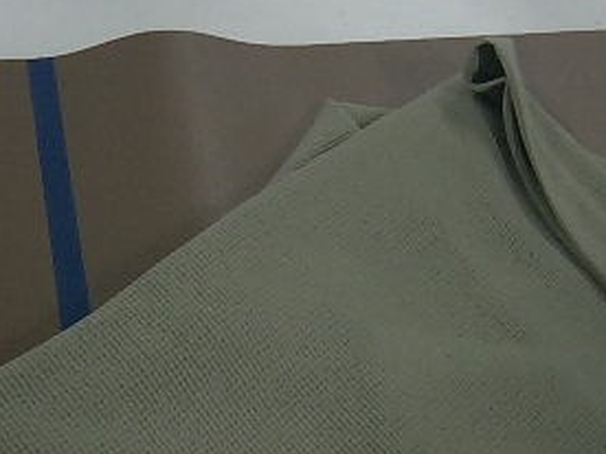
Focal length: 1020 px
<question>Does the camera see point 214,220 from a shorter distance than point 31,38?
(A) No (B) Yes</question>
<answer>B</answer>
<question>Please report the distance between the lens and point 194,356.
(A) 21cm (B) 13cm (C) 34cm</question>
<answer>C</answer>
<question>Of point 295,413 and point 93,112, is the latter farther from the camera?
(A) Yes (B) No</question>
<answer>A</answer>
<question>From the viewpoint of this shot, is point 427,343 under 66cm away?
(A) Yes (B) No</question>
<answer>A</answer>
<question>Depth of point 222,251 from the viewer?
(A) 67cm (B) 36cm (C) 126cm (D) 19cm</question>
<answer>B</answer>
<question>Between point 194,356 and point 427,343, what's the distance?
(A) 8cm (B) 4cm</question>
<answer>A</answer>
<question>Quick check: how far is point 214,220 from point 31,38?
(A) 41cm (B) 14cm (C) 8cm (D) 24cm</question>
<answer>D</answer>
